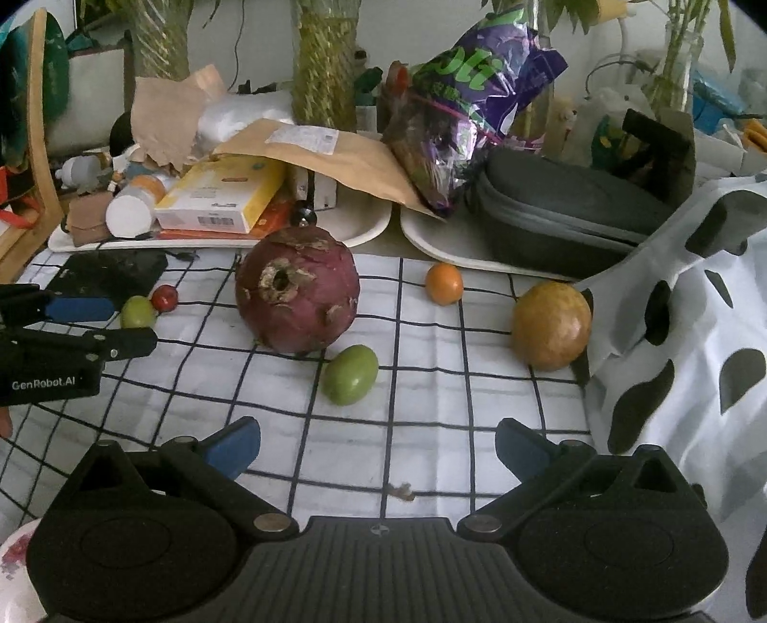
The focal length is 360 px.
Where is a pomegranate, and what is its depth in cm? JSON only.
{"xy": [297, 289], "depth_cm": 18.0}
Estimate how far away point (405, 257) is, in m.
0.290
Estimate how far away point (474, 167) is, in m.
0.282
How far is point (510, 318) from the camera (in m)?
0.254
